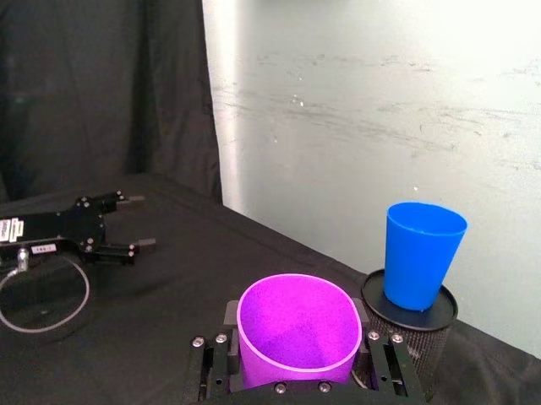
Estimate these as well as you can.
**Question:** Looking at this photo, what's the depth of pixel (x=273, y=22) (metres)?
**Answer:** 0.833

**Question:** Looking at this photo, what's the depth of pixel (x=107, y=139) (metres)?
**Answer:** 0.810

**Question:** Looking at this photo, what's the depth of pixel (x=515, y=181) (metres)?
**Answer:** 0.581

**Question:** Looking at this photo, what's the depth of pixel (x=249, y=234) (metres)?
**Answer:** 0.603

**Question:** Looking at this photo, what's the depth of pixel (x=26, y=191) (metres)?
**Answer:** 0.761

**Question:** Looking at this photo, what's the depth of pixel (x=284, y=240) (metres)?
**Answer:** 0.585

